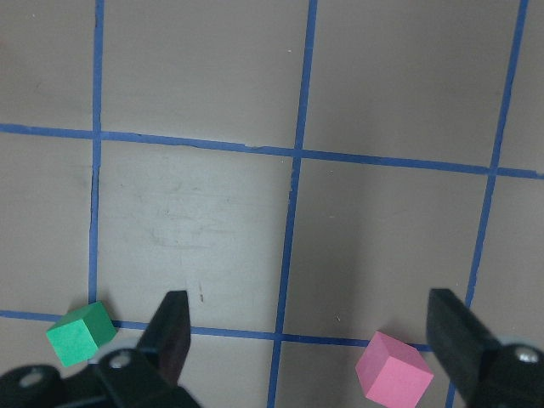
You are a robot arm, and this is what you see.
1. If a robot used the green cube at [83, 329]'s position as its estimate of where the pink cube at [395, 376] is, which way would that estimate be off in the image, left or right?
left
2. To push the pink cube at [395, 376] toward the green cube at [83, 329], should I put my hand on the right or left side of the pink cube at [395, 376], as seen from the camera?
right
